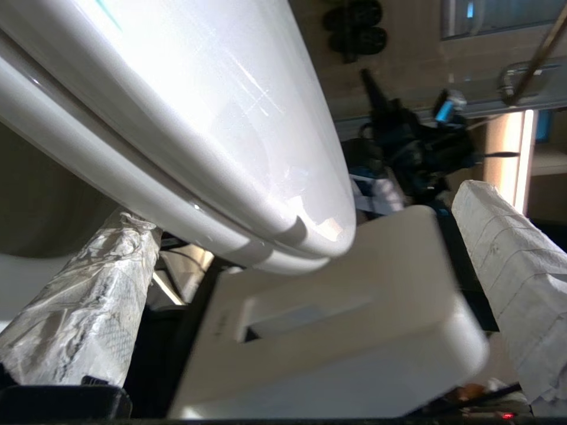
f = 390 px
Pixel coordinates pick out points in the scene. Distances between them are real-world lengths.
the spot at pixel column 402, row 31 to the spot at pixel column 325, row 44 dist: 0.25 m
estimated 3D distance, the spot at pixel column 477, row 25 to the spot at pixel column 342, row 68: 0.44 m
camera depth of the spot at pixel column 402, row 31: 1.27 m
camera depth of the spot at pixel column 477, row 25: 1.24 m
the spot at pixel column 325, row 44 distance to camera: 1.33 m
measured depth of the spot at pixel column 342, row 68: 1.36 m
